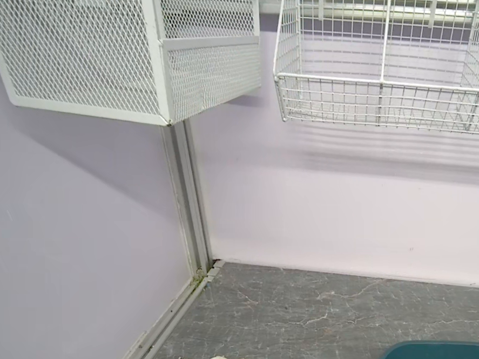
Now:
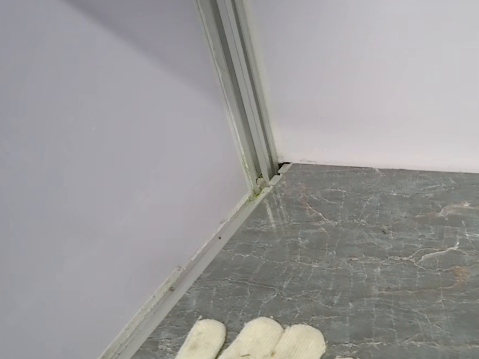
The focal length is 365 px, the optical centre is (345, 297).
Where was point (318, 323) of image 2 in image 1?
[250, 358]
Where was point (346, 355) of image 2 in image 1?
out of view
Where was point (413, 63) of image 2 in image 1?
[301, 212]
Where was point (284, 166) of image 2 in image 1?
[217, 262]
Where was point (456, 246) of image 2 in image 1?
[325, 316]
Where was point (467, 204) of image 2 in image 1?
[333, 292]
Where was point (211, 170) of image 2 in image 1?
[169, 266]
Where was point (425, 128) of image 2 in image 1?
[310, 246]
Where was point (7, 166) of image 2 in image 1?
[72, 273]
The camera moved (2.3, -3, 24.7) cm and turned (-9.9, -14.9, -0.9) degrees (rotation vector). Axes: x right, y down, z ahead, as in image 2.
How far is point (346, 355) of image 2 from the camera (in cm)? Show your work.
Same point in image 1: out of view, so can't triangulate
Depth ≈ 24.7 cm
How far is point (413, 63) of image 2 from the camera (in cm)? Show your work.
Same point in image 1: (301, 212)
Lens distortion: small, but non-square pixels can throw off triangulation
Depth ≈ 37.8 cm
